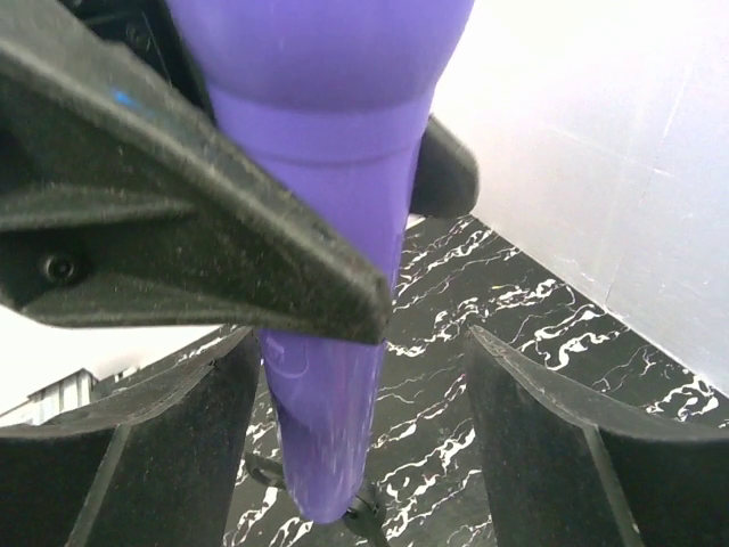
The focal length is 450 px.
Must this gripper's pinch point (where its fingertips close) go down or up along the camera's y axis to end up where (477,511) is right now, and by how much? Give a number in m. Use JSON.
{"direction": "down", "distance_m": 0.241}

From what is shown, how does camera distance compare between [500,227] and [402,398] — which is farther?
[500,227]

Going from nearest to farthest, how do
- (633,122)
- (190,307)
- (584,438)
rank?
(584,438), (190,307), (633,122)

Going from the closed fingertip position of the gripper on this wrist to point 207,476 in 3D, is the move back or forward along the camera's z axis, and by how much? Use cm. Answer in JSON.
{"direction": "back", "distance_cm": 5.4}

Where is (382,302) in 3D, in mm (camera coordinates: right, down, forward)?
(3, 4, 69)

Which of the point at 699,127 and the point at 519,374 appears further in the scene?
the point at 699,127

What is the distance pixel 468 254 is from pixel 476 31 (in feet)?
1.141

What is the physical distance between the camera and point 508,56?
0.599m

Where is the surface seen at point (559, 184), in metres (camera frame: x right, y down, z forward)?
(0.275, -0.132, 0.627)

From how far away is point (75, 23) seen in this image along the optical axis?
0.064 metres

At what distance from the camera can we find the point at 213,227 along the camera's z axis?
0.072 metres

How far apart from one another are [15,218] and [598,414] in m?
0.108

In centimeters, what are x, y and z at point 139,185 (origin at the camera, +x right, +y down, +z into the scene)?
(-3.7, -1.5, 7.3)

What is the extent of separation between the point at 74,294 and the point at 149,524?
0.165 feet

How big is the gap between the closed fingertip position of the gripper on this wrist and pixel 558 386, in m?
0.070

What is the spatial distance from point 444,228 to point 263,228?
0.805m

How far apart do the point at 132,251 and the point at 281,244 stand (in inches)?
1.52

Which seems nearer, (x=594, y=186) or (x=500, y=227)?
(x=594, y=186)

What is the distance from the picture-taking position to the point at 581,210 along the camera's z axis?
0.612m

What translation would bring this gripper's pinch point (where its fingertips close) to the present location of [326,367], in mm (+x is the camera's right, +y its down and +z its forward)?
(-7, 1, -46)

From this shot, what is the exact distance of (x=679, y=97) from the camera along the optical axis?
0.434 metres

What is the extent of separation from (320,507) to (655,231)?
528 mm

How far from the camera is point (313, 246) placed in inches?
2.59

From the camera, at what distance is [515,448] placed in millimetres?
93

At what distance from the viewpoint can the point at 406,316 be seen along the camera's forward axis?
717 mm

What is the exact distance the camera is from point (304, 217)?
6.7 cm

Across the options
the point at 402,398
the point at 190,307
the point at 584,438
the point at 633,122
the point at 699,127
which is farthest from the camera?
the point at 402,398
